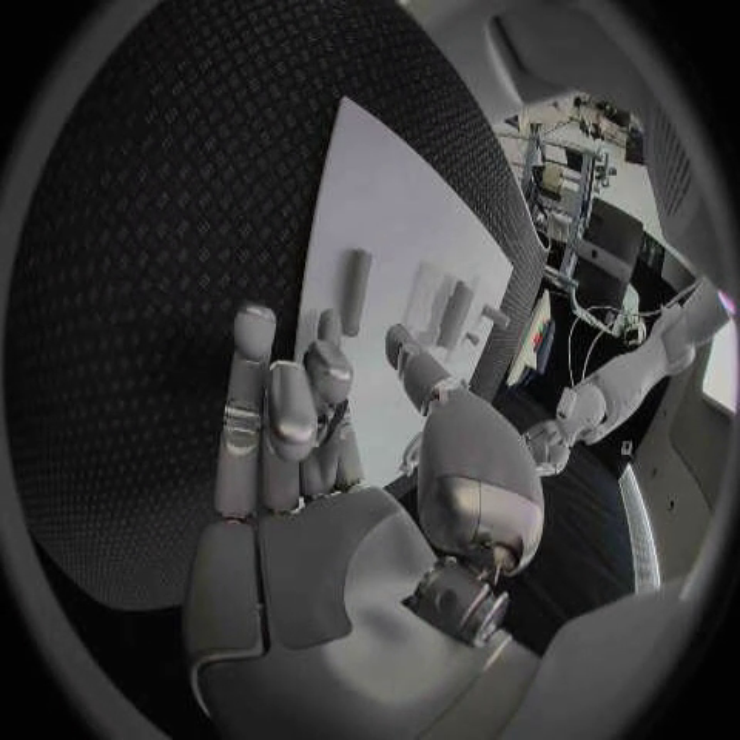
| depth at the point at (415,309) | 203 millimeters |
| distant one of the point at (372,381), the point at (210,466) | The point at (372,381) |
| sensor-to-point at (228,222) distance | 90 millimeters |
| camera-to-point at (386,469) distance | 331 millimeters |
| the point at (338,296) distance from lens | 147 millimeters |
| the point at (429,285) observed depth | 200 millimeters |
